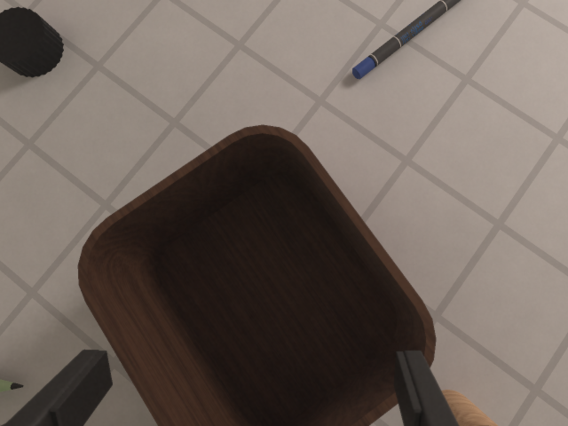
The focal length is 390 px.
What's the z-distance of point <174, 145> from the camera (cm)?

About 22.0 centimetres

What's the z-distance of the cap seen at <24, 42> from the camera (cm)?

About 22.3 centimetres

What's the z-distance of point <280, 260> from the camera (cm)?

About 19.9 centimetres

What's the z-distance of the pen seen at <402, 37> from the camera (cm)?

About 20.7 centimetres

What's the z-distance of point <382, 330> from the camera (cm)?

About 18.8 centimetres

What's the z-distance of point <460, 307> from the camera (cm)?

About 18.7 centimetres

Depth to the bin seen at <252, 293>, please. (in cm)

About 19.8 centimetres

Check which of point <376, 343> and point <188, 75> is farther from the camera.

Point <188, 75>

